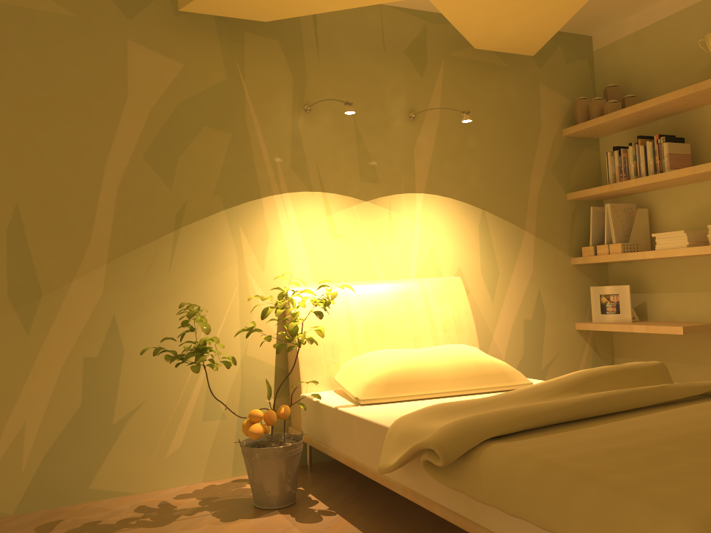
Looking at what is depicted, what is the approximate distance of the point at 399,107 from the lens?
140 inches

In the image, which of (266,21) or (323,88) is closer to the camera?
(266,21)

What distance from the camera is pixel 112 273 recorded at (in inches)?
114

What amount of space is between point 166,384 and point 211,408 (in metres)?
0.24

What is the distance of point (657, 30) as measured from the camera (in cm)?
375

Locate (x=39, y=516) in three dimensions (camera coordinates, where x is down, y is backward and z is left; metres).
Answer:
(1.02, -2.64, 1.29)

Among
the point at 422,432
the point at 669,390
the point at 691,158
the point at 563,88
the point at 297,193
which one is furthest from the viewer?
the point at 563,88

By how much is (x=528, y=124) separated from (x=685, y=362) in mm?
1639

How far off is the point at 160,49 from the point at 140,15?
0.56 feet

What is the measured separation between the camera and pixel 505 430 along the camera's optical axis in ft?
5.80

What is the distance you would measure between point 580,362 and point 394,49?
7.13 ft

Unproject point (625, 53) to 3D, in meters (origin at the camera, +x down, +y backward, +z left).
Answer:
(-1.29, -3.95, -1.64)

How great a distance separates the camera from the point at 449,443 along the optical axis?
1.70 meters

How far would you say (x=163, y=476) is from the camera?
2.93 m

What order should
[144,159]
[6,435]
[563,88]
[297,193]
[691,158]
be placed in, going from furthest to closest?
1. [563,88]
2. [691,158]
3. [297,193]
4. [144,159]
5. [6,435]

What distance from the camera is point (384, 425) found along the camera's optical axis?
2.24 metres

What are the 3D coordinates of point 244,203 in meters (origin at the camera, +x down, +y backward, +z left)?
(-0.31, -3.16, 0.54)

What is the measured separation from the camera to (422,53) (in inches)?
143

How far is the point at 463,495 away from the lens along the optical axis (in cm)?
181

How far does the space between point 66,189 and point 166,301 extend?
650 mm

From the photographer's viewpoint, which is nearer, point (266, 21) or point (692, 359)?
point (266, 21)

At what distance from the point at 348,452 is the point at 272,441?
34cm
